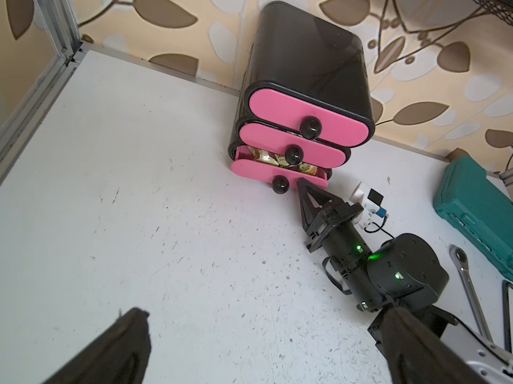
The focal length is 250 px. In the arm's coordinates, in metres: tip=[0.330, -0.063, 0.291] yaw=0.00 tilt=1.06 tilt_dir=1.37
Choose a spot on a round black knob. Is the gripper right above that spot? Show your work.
Round black knob: at (310, 128)
Where the gripper would land: (196, 336)
Gap right in the picture ≈ 0.099 m
Gap up in the picture ≈ 0.223 m
Picture right, in the arm's axes = (cos(yaw), sin(yaw)) = (cos(0.00), sin(0.00)) = (1.000, 0.000)
Picture up, in the arm's axes = (-sin(yaw), cos(yaw)) = (0.000, 1.000)
Move = gap right × picture right + gap up × picture up = 0.099 × (1.000, 0.000) + 0.223 × (0.000, 1.000) = (0.099, 0.223) m
New position = tip + move = (0.330, -0.063) + (0.099, 0.223) = (0.429, 0.160) m
Length of the move = √(0.099² + 0.223²) = 0.244 m
Lined up (within 0.02 m)? 0.244 ≥ 0.02, so no
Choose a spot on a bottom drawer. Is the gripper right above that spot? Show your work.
Bottom drawer: at (246, 168)
Where the gripper would land: (196, 336)
Gap right in the picture ≈ 0.043 m
Gap up in the picture ≈ 0.232 m
Picture right, in the arm's axes = (cos(yaw), sin(yaw)) = (cos(0.00), sin(0.00)) = (1.000, 0.000)
Picture up, in the arm's axes = (-sin(yaw), cos(yaw)) = (0.000, 1.000)
Move = gap right × picture right + gap up × picture up = 0.043 × (1.000, 0.000) + 0.232 × (0.000, 1.000) = (0.043, 0.232) m
New position = tip + move = (0.330, -0.063) + (0.043, 0.232) = (0.373, 0.169) m
Length of the move = √(0.043² + 0.232²) = 0.236 m
Lined up (within 0.02 m)? 0.236 ≥ 0.02, so no
